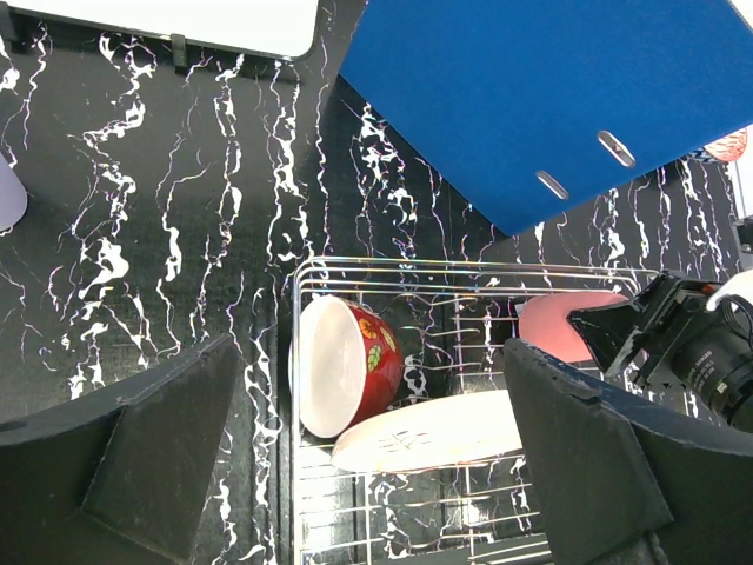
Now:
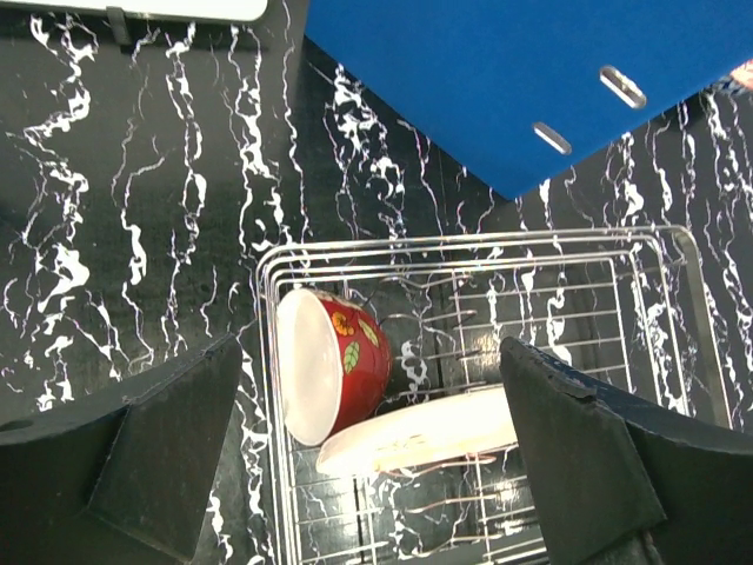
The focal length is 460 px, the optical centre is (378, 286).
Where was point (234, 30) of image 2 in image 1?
[278, 63]
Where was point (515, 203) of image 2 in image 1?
[513, 239]
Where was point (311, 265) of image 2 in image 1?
[329, 277]
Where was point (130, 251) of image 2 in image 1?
[167, 250]
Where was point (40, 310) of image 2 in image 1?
[81, 296]
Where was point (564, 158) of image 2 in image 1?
[561, 203]
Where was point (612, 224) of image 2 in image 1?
[596, 265]
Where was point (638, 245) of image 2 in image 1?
[618, 286]
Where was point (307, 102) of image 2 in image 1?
[336, 133]
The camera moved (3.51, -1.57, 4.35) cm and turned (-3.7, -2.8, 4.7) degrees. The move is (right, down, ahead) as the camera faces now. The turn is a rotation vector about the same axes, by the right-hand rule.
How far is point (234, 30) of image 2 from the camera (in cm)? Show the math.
In image 1: (278, 63)
Lens distortion: small
With the camera's turn undone = (278, 63) rotated by (3.7, 2.8, -4.7) degrees = (279, 36)
Shift in x = 279 - 234 = 45 px
Pixels from centre = 279 - 378 = -99 px
Depth = (focal length · move right - pixels from centre · move ahead) / shift = (460 · 3.51 - (-99) · 4.35) / 45 = (1614.6 - (-430.65)) / 45 = 2045.25 / 45 = 45.5 cm
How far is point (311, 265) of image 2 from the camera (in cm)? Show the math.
In image 1: (329, 277)
Lens distortion: small
With the camera's turn undone = (329, 277) rotated by (3.7, 2.8, -4.7) degrees = (350, 250)
Shift in x = 350 - 311 = 39 px
Pixels from centre = 350 - 378 = -28 px
Depth = (focal length · move right - pixels from centre · move ahead) / shift = (460 · 3.51 - (-28) · 4.35) / 39 = (1614.6 - (-121.8)) / 39 = 1736.4 / 39 = 44.5 cm
